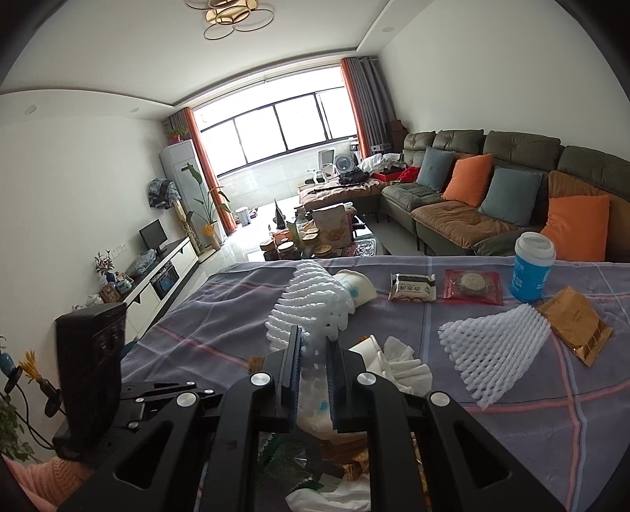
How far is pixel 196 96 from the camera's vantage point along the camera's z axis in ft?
7.937

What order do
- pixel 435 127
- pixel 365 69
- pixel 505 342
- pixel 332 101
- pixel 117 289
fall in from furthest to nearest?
1. pixel 332 101
2. pixel 365 69
3. pixel 435 127
4. pixel 117 289
5. pixel 505 342

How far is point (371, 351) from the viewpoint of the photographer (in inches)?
6.84

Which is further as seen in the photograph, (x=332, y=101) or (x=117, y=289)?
(x=332, y=101)

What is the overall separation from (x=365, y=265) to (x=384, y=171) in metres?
2.448

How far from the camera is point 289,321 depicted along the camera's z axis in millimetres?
136

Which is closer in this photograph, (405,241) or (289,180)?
(405,241)

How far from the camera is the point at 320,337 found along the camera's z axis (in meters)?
0.119

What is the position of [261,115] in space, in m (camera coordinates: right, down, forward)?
(-0.974, -2.993, 3.906)

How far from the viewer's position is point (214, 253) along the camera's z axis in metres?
3.005

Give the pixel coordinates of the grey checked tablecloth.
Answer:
[512,433]

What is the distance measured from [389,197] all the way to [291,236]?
1.090 metres

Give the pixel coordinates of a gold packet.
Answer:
(579, 327)

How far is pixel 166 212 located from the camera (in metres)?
2.693

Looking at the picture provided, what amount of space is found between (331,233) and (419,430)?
1.096 m

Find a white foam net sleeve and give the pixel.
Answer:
[315,303]

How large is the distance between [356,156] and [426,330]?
4.188 metres

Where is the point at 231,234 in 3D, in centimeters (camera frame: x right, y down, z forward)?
(-121.9, -56.3, 352.4)

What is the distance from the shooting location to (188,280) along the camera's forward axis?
243.5 cm

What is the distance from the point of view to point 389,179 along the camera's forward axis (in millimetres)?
2213

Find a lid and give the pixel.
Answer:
(535, 245)
